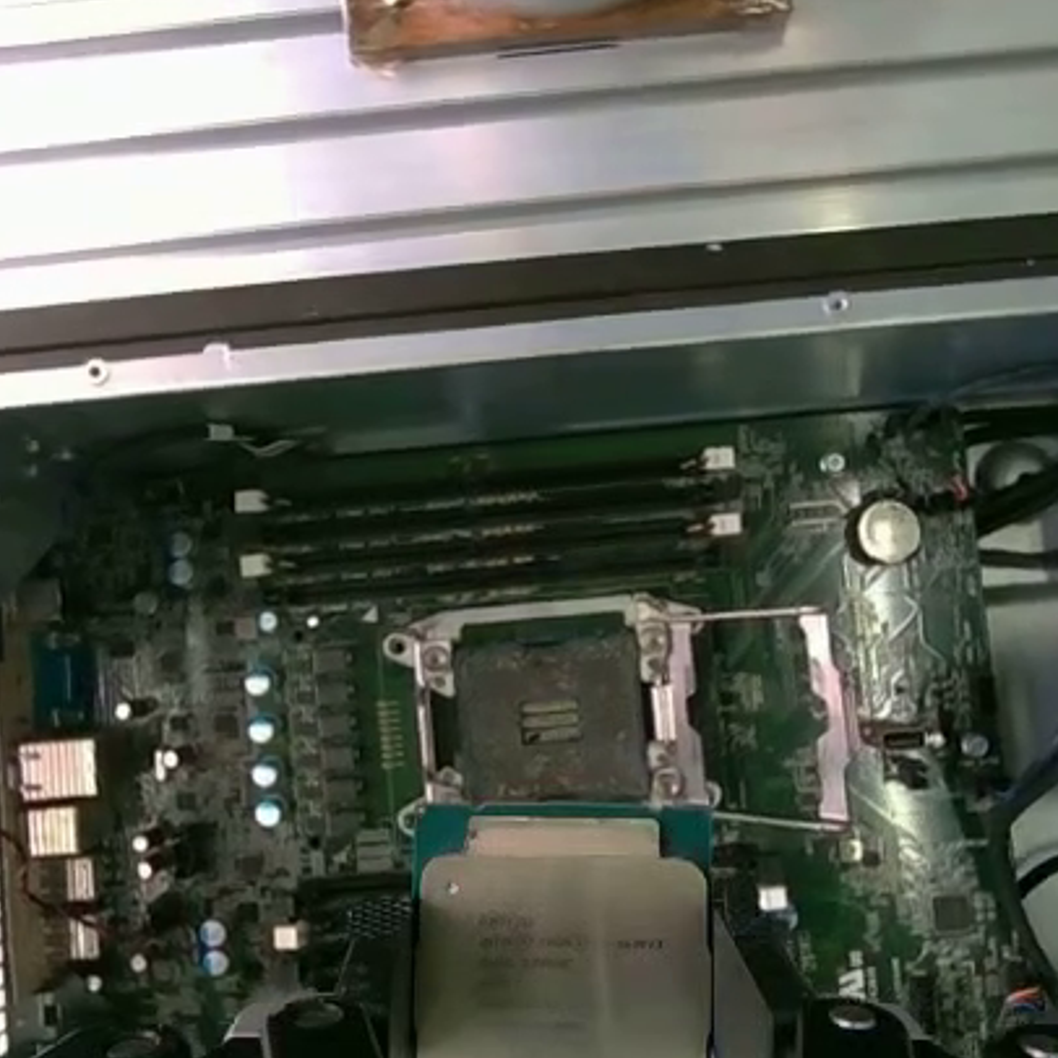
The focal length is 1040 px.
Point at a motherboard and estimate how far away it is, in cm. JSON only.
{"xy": [287, 642], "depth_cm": 33.5}
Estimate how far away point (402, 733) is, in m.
0.333
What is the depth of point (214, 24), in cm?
36.8
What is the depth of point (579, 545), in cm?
33.5
